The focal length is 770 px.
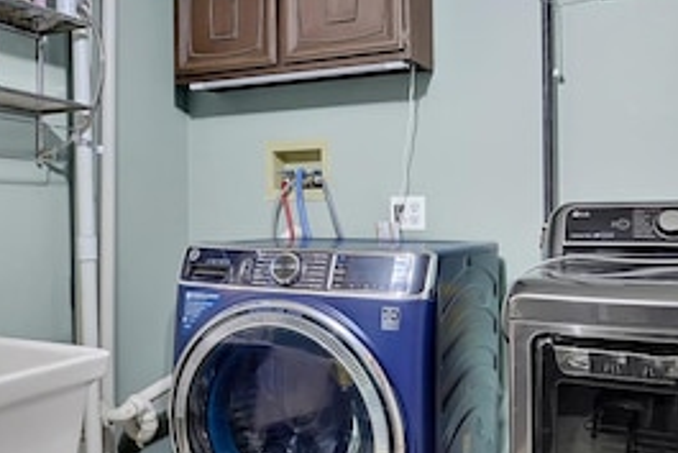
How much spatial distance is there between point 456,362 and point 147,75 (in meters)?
1.60

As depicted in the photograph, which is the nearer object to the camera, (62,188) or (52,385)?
(52,385)

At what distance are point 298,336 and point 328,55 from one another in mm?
1098

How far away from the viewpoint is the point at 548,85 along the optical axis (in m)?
2.76

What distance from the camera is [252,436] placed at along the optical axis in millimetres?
2234

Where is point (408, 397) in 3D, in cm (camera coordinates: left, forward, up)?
(-15, 195, -42)

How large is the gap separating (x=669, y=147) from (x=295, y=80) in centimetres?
126

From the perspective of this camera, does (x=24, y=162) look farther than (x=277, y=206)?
No

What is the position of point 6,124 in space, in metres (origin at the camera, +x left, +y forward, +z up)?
(1.04, 2.26, 0.32)

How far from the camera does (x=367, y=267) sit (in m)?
2.02

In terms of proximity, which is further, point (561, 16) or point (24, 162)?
point (561, 16)

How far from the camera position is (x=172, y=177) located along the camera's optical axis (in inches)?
123

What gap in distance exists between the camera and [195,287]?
217 cm

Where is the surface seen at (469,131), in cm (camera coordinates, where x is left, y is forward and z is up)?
(-43, 287, 33)

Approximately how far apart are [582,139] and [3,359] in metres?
1.97

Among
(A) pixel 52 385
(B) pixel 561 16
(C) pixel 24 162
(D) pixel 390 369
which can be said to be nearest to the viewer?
(A) pixel 52 385

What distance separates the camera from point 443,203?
2.90 m

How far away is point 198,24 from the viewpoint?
291 cm

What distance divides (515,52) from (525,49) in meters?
0.03

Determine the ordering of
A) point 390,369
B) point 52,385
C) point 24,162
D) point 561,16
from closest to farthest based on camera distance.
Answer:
point 52,385
point 390,369
point 24,162
point 561,16

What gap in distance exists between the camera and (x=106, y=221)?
2.51 metres

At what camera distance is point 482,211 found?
2846 millimetres

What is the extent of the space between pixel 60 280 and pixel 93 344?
251 mm
